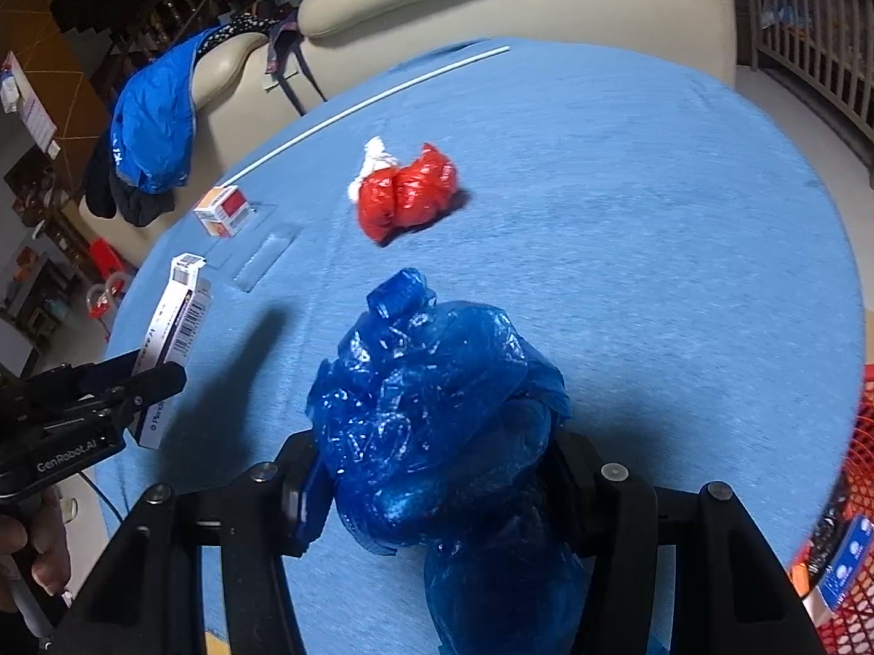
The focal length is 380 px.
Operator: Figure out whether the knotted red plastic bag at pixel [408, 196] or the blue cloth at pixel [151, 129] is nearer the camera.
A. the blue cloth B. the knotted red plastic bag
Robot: B
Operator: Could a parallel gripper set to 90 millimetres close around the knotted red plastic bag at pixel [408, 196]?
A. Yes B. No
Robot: A
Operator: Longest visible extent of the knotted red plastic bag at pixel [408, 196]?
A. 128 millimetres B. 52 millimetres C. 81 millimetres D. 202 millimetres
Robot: C
